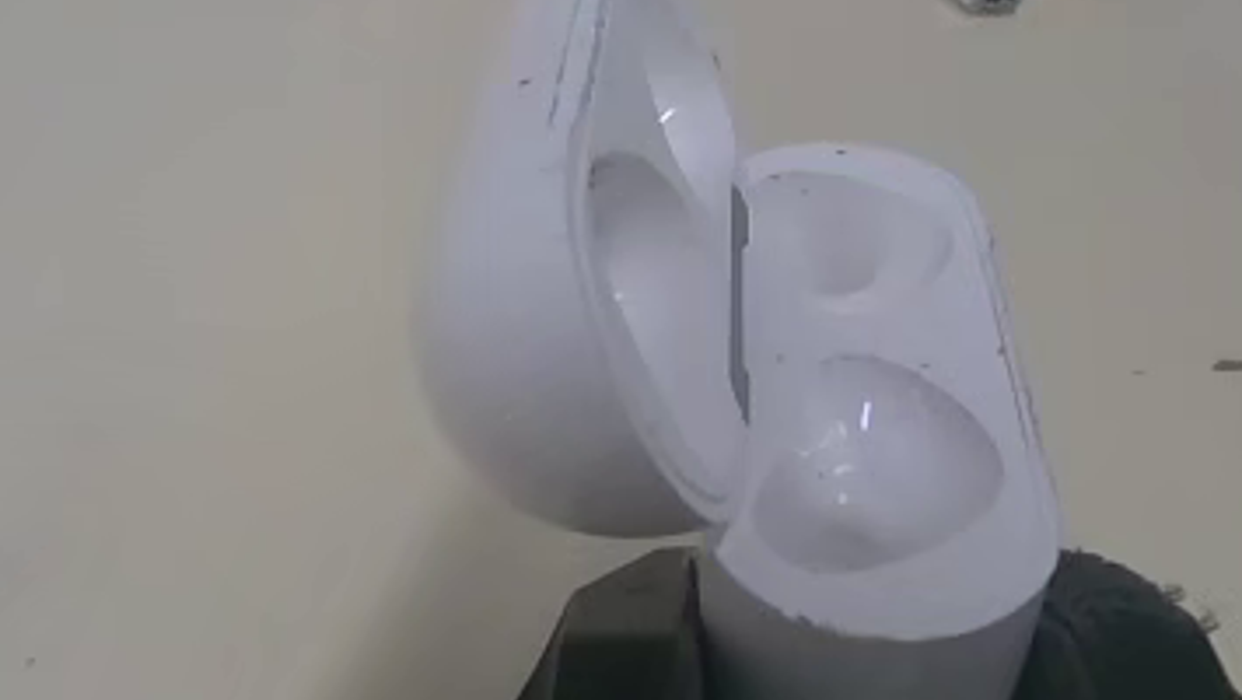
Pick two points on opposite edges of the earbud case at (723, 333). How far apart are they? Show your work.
Real size ~ 4.8 cm
Edges: (503, 51), (1005, 693)
Apparent size = sqrt((1005 - 503)**2 + (693 - 51)**2) = 815 px
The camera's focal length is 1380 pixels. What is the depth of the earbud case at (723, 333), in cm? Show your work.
Distance from the camera = focal length * real size / apparent size = 1380 * 4.8 / 815 = 8.1 cm
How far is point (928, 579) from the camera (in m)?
0.08
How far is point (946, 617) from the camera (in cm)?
7.5
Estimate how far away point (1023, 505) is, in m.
0.08
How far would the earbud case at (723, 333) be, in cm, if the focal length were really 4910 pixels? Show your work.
Distance from the camera = focal length * real size / apparent size = 4910 * 4.8 / 815 = 28.9 cm
